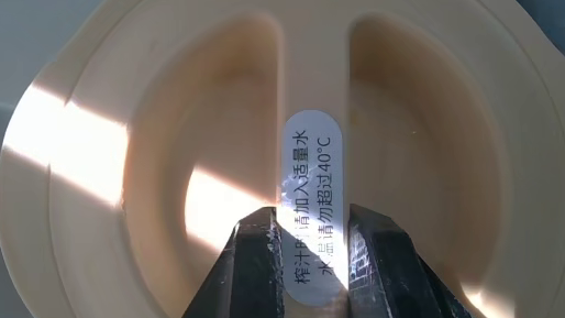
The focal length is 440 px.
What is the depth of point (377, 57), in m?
0.114
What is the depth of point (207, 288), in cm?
7.1
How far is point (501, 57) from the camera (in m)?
0.106
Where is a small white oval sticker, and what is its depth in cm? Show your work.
Position in the image: (310, 209)
Endpoints: (307, 110), (315, 305)
Apparent size = sqrt((315 - 307)^2 + (305 - 110)^2) = 195 px
Real size ≈ 4.2 cm
Depth = focal length * real size / apparent size = 440 * 4.2 / 195 = 9.5 cm
